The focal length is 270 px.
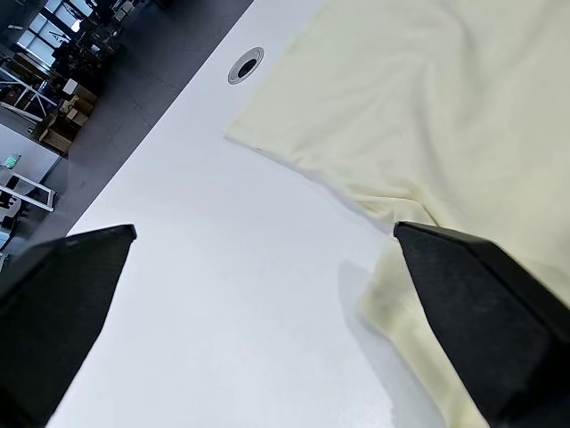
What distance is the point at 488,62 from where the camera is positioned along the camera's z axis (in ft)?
0.61

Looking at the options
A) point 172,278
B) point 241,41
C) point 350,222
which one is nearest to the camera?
point 350,222

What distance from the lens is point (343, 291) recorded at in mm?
174

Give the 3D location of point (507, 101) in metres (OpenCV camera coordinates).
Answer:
(0.140, -0.078, 0.168)

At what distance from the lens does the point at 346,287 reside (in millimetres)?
174

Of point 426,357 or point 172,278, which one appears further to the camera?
point 172,278

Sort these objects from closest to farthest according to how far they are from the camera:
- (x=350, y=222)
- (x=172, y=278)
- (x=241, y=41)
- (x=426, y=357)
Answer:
(x=426, y=357) < (x=350, y=222) < (x=172, y=278) < (x=241, y=41)

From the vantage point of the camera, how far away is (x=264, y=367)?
182 mm

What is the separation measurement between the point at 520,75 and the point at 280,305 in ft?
0.72

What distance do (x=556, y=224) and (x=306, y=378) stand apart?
0.15m

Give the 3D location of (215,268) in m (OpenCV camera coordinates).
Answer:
(-0.064, 0.039, 0.251)

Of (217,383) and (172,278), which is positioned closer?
(217,383)

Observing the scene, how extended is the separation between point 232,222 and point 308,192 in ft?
0.28

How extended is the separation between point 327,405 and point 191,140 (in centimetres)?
35.7

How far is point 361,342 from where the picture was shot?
15.5cm

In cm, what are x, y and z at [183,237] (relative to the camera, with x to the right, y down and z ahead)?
(-11.1, 1.2, 29.9)

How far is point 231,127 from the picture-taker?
34.1 centimetres

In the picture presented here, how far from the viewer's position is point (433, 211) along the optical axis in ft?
0.54

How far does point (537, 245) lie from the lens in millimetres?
132

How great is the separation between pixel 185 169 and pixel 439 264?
34.6 centimetres

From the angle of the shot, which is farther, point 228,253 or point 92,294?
point 228,253

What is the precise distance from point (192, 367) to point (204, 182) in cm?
20.1

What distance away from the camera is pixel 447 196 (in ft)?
0.54
